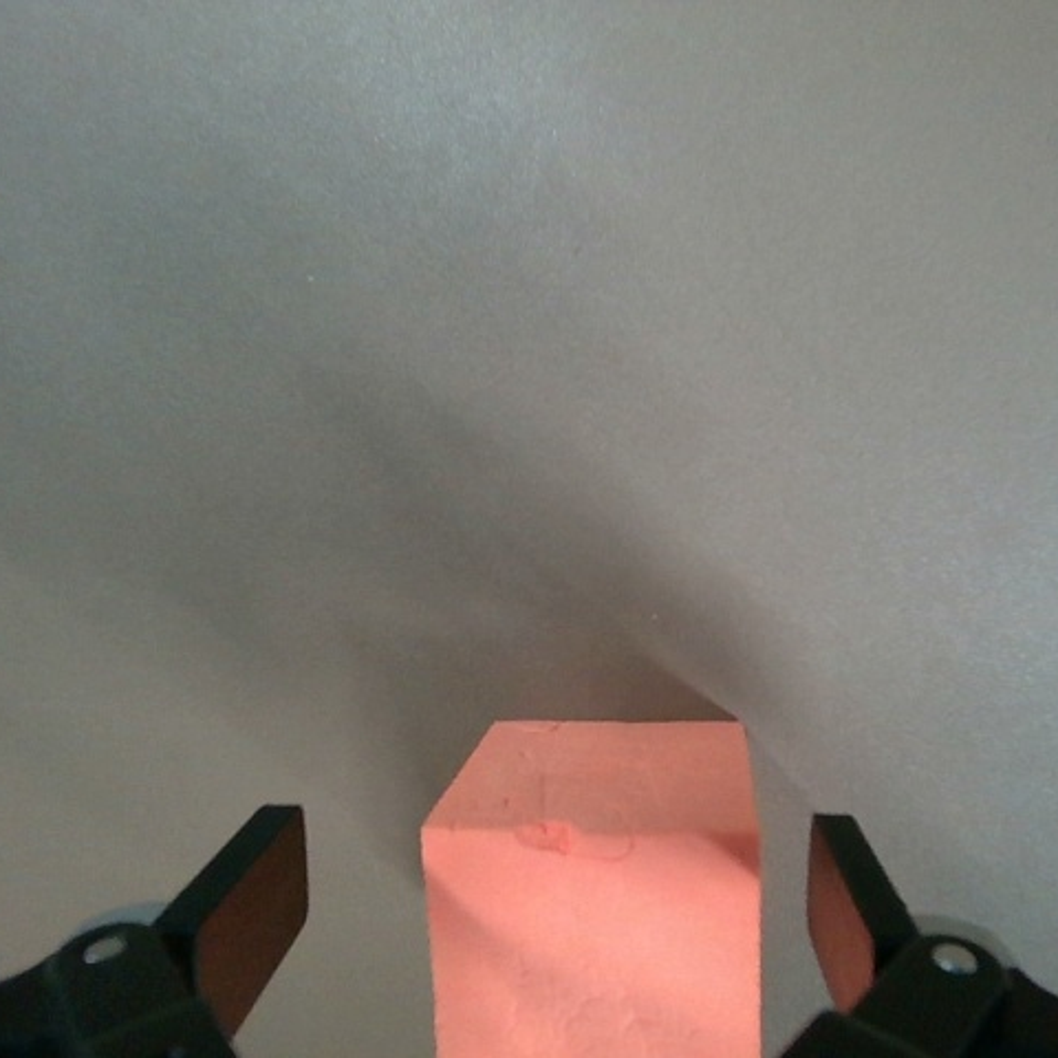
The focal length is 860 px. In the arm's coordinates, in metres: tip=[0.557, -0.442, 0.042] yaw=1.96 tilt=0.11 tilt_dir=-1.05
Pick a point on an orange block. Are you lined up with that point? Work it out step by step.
Orange block: pixel (589, 849)
Going straight down, the gripper lands at: (559, 861)
Error right in the picture ≈ 0.008 m
Error up in the picture ≈ 0.010 m
Picture right, in the arm's axes = (cos(yaw), sin(yaw)) = (cos(1.96), sin(1.96)) = (-0.379, 0.925)
Picture up, in the arm's axes = (-sin(yaw), cos(yaw)) = (-0.925, -0.379)
Move = error right × picture right + error up × picture up = 0.008 × (-0.379, 0.925) + 0.010 × (-0.925, -0.379) = (-0.012, 0.004) m
Goal = tip + move = (0.557, -0.442) + (-0.012, 0.004) = (0.545, -0.438) m
Distance to move = √((-0.012)² + 0.004²) = 0.013 m
Lined up (within 0.02 m)? 0.013 < 0.02, so yes
